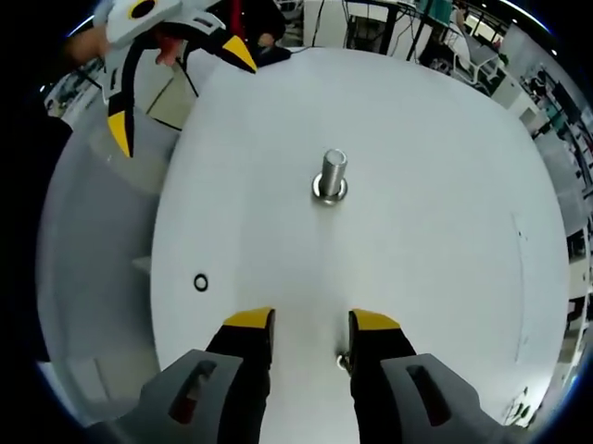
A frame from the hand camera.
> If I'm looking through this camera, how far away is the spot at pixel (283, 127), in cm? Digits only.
23.4
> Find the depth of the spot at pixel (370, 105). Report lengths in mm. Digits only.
252
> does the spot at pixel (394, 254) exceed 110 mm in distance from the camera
Yep.
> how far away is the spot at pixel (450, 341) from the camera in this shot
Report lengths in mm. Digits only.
151
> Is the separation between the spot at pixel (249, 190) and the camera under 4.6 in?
Nope.
